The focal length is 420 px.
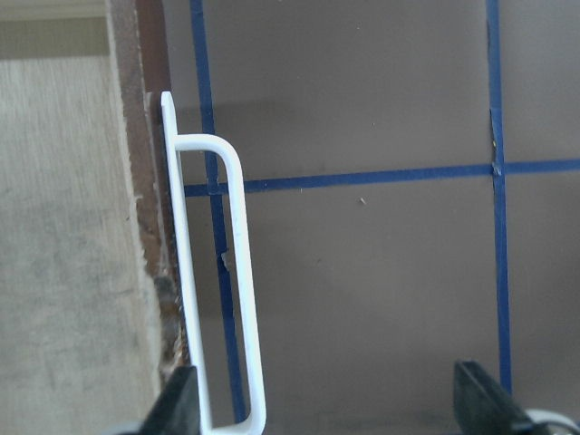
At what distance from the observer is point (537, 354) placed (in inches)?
14.56

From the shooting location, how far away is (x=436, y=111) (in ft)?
1.141

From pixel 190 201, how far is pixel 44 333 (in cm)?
15.1

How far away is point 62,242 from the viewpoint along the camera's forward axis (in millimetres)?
234

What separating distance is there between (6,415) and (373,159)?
305 millimetres

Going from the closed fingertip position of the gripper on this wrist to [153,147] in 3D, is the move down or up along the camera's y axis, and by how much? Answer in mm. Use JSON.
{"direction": "up", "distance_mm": 87}

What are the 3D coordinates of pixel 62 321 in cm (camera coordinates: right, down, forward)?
(-13.0, 5.8, 23.9)

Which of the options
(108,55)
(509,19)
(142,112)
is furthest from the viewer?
(509,19)

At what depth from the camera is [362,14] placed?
1.114ft

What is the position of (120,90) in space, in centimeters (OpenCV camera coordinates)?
(-6.7, -5.1, 16.6)

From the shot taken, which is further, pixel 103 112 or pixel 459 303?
pixel 459 303

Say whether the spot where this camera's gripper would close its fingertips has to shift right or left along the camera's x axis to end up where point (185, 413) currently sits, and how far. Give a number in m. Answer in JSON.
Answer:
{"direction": "left", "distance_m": 0.044}

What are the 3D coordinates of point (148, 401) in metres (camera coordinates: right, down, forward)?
(-0.085, 0.109, 0.250)

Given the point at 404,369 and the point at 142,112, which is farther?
the point at 404,369

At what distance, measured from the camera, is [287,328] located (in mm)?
365

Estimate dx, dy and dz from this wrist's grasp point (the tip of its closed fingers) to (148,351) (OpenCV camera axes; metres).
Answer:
(-0.096, 0.020, 0.086)

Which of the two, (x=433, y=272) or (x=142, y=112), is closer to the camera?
(x=142, y=112)

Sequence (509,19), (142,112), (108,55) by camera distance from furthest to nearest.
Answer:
(509,19), (108,55), (142,112)

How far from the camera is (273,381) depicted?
36.9 centimetres

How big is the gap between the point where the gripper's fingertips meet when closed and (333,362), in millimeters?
220

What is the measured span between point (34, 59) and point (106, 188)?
0.077 meters

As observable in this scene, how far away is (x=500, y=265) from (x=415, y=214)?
0.087 metres

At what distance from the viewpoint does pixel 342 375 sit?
0.370 meters

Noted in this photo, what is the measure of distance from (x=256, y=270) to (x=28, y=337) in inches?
6.79

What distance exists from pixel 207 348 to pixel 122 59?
0.874ft

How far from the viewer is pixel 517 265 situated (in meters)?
0.362

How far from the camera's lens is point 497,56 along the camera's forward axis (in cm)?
34.4
